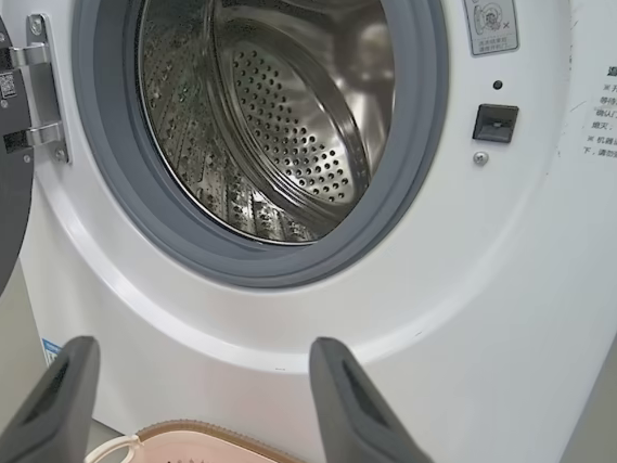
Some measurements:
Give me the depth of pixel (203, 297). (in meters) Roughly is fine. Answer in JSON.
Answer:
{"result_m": 0.51}
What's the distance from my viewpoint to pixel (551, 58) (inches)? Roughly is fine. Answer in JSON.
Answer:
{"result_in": 13}
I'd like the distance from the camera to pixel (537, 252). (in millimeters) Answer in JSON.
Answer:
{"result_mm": 353}
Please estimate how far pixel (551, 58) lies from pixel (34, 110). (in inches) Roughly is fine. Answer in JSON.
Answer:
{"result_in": 15}
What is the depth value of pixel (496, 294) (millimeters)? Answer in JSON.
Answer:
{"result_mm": 372}
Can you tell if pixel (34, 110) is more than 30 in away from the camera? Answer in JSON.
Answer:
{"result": false}
